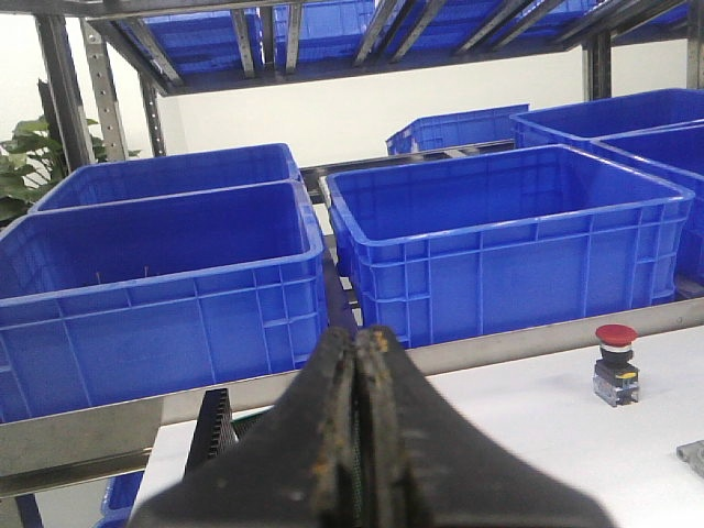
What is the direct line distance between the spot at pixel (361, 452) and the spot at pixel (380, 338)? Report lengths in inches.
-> 0.9 in
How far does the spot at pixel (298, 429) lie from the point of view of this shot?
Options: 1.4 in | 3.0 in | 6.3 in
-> 3.0 in
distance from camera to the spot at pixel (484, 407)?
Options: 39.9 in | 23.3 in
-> 23.3 in
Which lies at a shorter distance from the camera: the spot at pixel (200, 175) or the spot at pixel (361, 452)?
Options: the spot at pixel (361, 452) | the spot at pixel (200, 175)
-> the spot at pixel (361, 452)
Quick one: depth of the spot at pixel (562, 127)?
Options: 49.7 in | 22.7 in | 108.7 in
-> 49.7 in
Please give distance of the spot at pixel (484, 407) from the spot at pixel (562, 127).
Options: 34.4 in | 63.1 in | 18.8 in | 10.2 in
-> 34.4 in
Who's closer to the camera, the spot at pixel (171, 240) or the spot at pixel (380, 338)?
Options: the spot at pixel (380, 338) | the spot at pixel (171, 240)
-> the spot at pixel (380, 338)
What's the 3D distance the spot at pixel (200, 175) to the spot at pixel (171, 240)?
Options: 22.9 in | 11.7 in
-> 11.7 in
